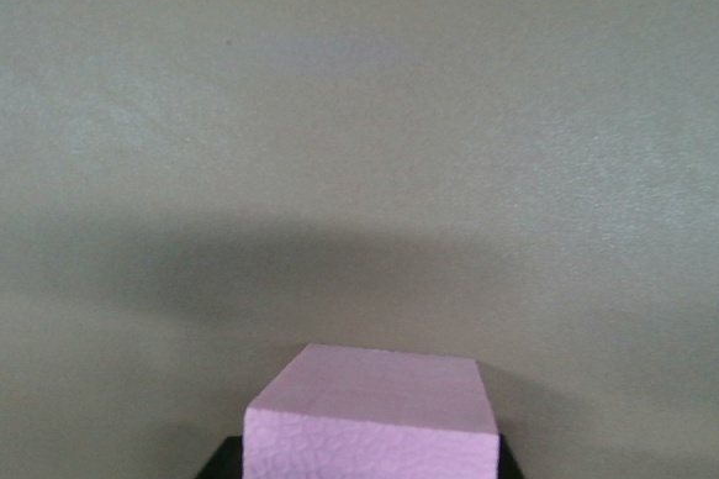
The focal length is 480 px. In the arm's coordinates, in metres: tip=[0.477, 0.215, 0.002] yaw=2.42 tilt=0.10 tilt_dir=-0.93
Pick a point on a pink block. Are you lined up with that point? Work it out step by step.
Pink block: at (371, 446)
Going straight down, the gripper lands at: (366, 448)
Error right in the image ≈ 0.010 m
Error up in the image ≈ 0.025 m
Image right, in the arm's axes = (cos(yaw), sin(yaw)) = (cos(2.42), sin(2.42)) = (-0.751, 0.661)
Image up, in the arm's axes = (-sin(yaw), cos(yaw)) = (-0.661, -0.751)
Move = error right × image right + error up × image up = 0.010 × (-0.751, 0.661) + 0.025 × (-0.661, -0.751) = (-0.024, -0.012) m
Target = tip + move = (0.477, 0.215) + (-0.024, -0.012) = (0.453, 0.203) m
Length of the move = √((-0.024)² + (-0.012)²) = 0.027 m
Lined up (within 0.02 m)? 0.027 ≥ 0.02, so no
